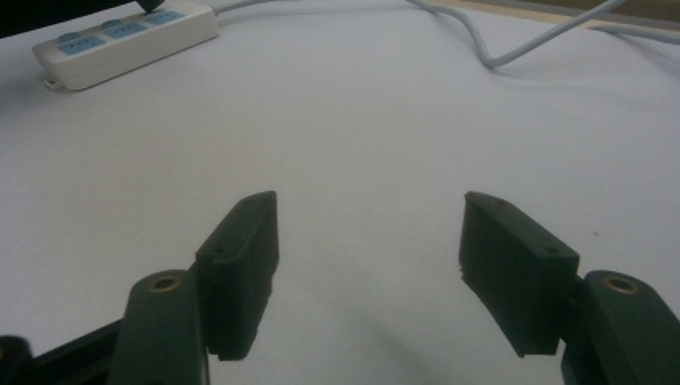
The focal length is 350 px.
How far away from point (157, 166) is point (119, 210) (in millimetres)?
40

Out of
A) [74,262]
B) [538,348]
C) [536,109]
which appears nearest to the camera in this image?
[538,348]

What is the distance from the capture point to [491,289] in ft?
0.28

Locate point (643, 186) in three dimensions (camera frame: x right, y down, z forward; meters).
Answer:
(0.172, -0.003, 0.196)

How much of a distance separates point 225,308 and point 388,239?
0.12 metres

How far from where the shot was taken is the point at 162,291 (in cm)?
6.4

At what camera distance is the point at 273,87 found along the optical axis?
293 mm

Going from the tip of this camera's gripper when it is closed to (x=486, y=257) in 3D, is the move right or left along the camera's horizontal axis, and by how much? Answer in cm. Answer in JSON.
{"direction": "right", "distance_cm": 2.8}

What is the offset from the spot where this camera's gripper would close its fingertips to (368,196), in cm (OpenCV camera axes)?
(0.8, -0.4, 8.9)

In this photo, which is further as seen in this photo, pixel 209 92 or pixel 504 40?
pixel 504 40

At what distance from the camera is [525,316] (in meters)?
0.07

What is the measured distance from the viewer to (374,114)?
258 mm

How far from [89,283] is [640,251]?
26.9 cm

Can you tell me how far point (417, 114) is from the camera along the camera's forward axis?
0.26 m

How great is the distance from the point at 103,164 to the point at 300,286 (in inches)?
6.68

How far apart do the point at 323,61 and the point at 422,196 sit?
0.604ft

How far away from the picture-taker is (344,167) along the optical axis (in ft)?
0.72

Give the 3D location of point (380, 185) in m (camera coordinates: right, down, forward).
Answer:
(0.025, -0.004, 0.207)

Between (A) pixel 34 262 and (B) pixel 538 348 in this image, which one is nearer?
(B) pixel 538 348

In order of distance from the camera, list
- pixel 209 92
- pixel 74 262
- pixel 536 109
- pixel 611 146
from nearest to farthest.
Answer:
pixel 74 262 < pixel 611 146 < pixel 536 109 < pixel 209 92

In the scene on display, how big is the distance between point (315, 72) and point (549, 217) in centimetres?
21.6

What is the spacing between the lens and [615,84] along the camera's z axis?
0.893ft

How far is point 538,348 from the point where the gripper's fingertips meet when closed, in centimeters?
5.8

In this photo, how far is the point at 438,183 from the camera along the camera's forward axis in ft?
0.67

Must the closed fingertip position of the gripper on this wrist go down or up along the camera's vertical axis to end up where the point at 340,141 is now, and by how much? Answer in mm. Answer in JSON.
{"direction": "up", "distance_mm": 41}

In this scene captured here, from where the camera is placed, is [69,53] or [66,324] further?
[69,53]

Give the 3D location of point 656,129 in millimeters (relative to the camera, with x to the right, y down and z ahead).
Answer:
(212, -42, 231)
